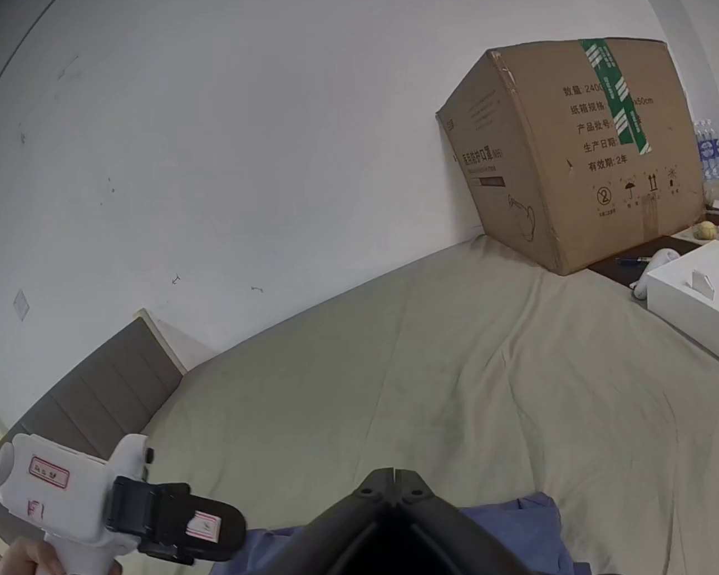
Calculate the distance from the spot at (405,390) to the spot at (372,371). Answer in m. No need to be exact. 0.11 m
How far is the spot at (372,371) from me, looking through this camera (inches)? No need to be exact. 23 in
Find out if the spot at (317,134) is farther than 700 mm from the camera yes
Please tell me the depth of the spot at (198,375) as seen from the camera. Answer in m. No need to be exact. 1.19 m
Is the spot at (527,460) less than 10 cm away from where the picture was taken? no
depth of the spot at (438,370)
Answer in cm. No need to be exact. 49 cm
